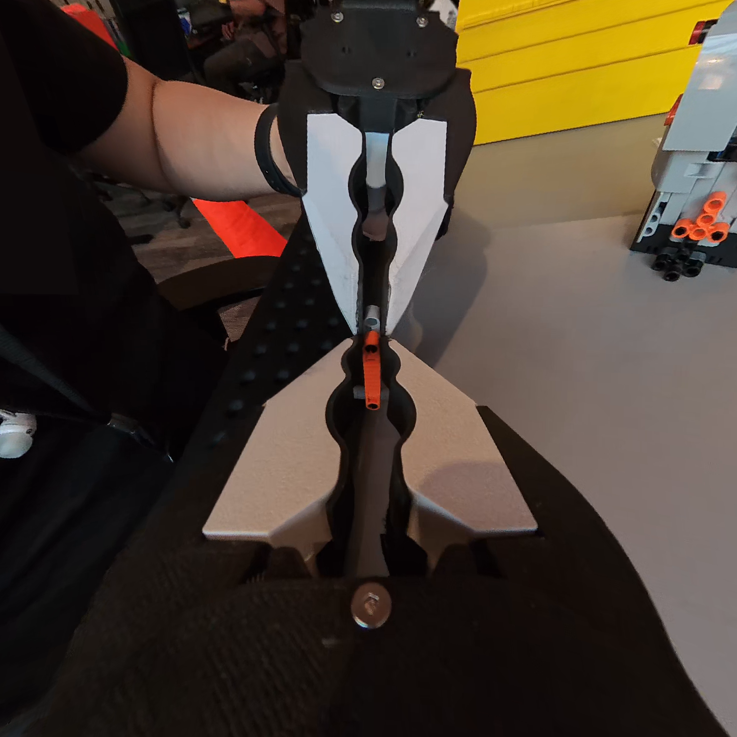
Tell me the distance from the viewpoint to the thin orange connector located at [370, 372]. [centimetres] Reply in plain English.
14 centimeters, roughly.
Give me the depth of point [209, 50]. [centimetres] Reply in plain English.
Somewhere near 243 centimeters.
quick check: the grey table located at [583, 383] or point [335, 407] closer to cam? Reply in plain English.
The closer one is point [335, 407].
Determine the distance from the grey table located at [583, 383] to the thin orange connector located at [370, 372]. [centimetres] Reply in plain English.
I get 12 centimeters.
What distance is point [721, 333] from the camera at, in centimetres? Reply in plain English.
Estimated at 18 centimeters.
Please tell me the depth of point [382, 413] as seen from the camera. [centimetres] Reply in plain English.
About 19 centimeters.
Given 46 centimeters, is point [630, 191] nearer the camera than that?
yep
